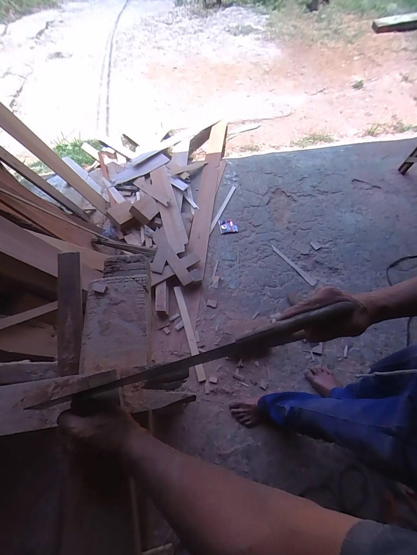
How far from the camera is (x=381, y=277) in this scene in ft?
4.428

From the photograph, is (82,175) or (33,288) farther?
(82,175)

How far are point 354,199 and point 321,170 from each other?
29.1 cm

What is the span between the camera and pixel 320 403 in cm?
70.7

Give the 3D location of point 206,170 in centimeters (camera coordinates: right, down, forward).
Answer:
(-1.0, -69.3, 165.2)

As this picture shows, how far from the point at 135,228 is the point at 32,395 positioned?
1084 millimetres

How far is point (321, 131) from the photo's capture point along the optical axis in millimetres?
1960

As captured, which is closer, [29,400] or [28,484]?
[29,400]

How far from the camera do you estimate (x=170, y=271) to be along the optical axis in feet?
4.240

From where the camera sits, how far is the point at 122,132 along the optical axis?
186.3cm

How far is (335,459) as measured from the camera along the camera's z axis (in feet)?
3.371

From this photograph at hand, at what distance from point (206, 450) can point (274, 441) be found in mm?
286

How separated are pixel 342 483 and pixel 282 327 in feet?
3.428

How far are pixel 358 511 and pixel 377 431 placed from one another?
0.706 metres

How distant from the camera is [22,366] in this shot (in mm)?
617

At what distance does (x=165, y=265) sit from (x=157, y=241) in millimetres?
165

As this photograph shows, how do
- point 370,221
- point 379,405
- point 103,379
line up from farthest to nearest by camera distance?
point 370,221 → point 379,405 → point 103,379

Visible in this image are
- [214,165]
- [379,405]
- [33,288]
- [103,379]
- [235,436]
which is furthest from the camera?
[214,165]

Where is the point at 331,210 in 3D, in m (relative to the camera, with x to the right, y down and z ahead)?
(0.739, -0.400, 1.526)

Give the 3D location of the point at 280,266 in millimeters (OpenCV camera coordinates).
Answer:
(391, -58, 1393)

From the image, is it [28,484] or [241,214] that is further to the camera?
[241,214]

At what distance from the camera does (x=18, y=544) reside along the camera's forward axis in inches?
33.79

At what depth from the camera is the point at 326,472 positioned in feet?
3.295
